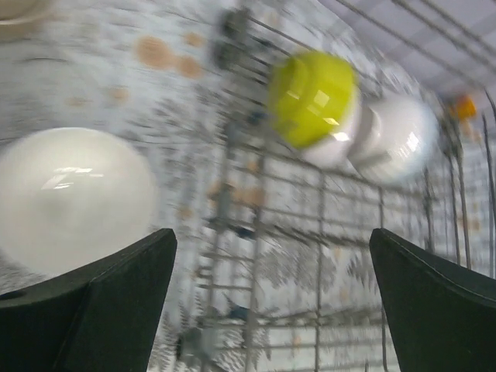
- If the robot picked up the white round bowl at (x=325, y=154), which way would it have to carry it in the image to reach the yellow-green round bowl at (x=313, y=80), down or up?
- Up
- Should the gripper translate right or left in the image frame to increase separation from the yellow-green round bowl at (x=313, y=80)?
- Left
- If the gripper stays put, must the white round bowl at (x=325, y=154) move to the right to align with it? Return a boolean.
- False
